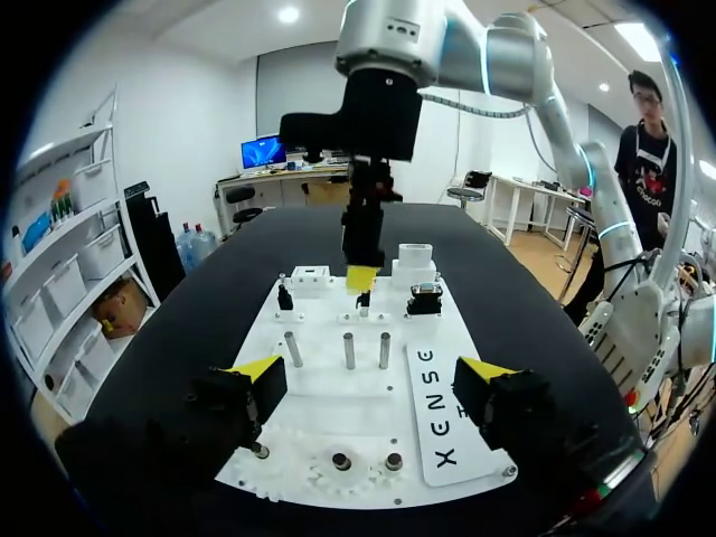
**Question:** how far is it the surface at <185, 165> to the surface at <266, 444>
A: 121 cm
B: 261 cm
**Answer:** B

**Question:** Is the surface at <215, 145> or is the surface at <313, 426> the farther one from the camera?
A: the surface at <313, 426>
B: the surface at <215, 145>
**Answer:** B

**Question:** whats closer to the camera the surface at <253, 158> or the surface at <316, 126>
A: the surface at <316, 126>
B: the surface at <253, 158>
**Answer:** A

